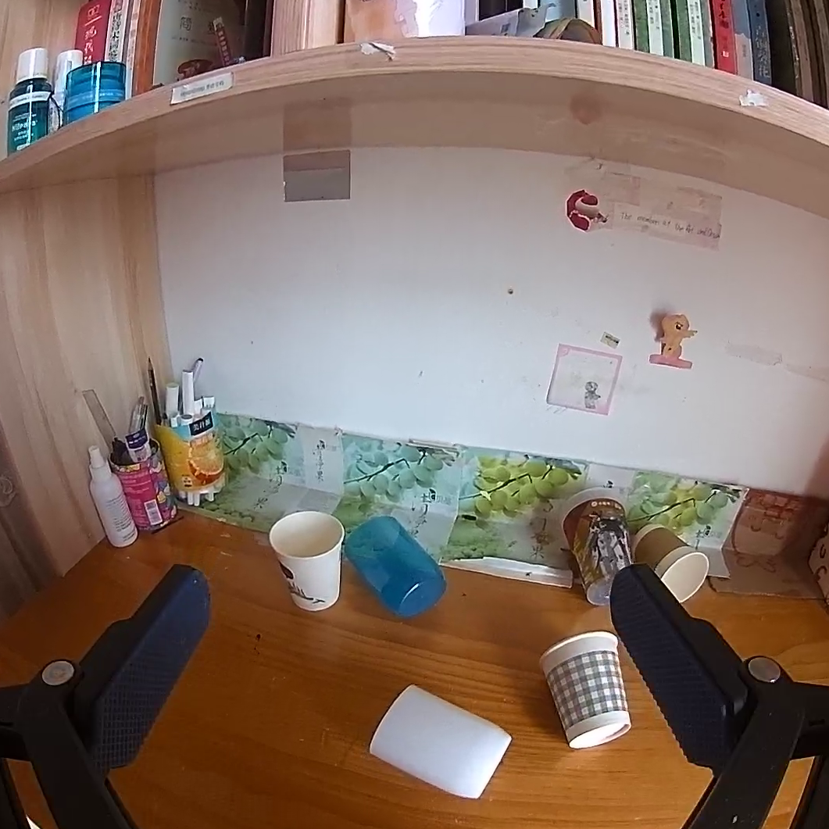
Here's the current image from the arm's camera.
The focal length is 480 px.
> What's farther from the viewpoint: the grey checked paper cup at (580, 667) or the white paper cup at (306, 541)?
The white paper cup.
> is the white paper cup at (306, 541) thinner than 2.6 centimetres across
No.
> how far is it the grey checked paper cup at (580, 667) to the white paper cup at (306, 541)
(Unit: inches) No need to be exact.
11 inches.
